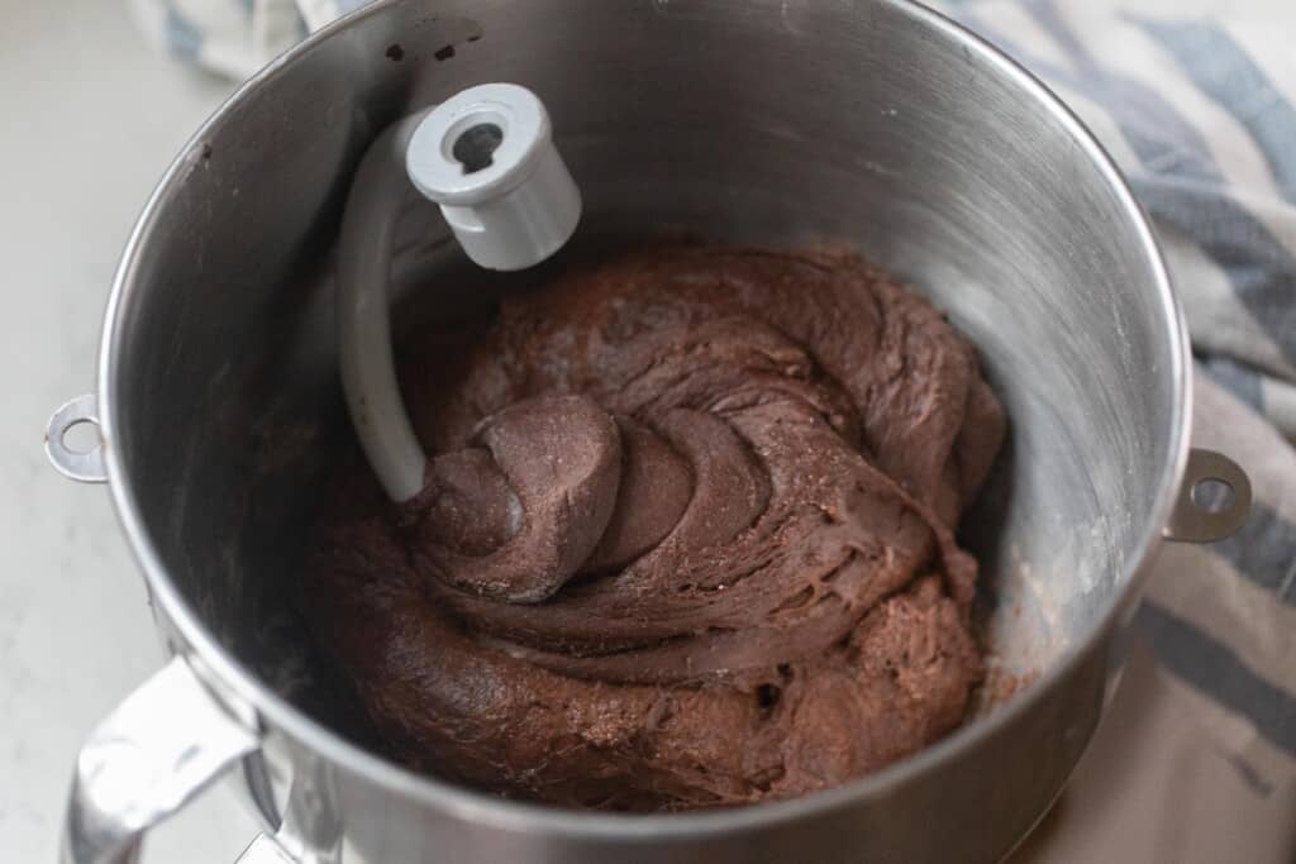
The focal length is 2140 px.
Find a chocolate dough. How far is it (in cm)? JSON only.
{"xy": [670, 535], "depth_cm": 50.2}
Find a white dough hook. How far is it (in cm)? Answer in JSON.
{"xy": [485, 220], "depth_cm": 48.7}
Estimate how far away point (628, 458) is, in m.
0.510
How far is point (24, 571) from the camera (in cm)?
56.0
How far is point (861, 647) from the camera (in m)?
0.498
